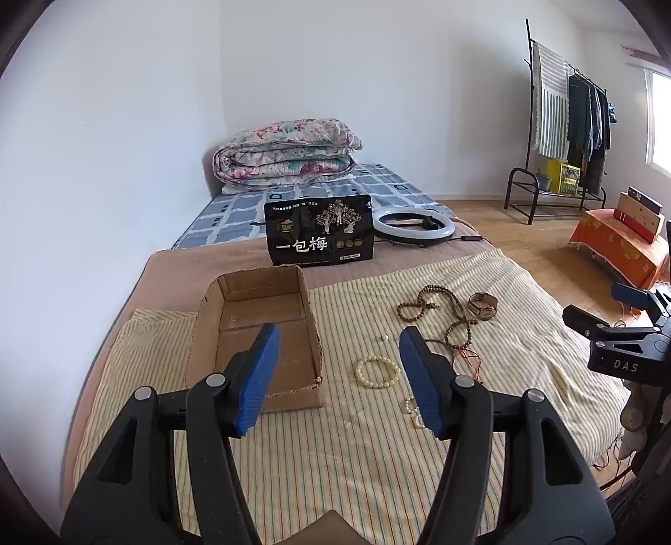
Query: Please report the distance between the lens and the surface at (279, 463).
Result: Around 23 cm.
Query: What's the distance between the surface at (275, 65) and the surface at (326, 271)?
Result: Around 154 cm.
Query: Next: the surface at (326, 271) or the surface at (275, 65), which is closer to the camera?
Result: The surface at (326, 271).
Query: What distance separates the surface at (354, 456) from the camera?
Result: Around 24 cm.
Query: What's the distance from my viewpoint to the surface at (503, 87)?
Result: Around 144 cm.
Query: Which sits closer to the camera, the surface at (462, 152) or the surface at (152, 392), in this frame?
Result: The surface at (152, 392).
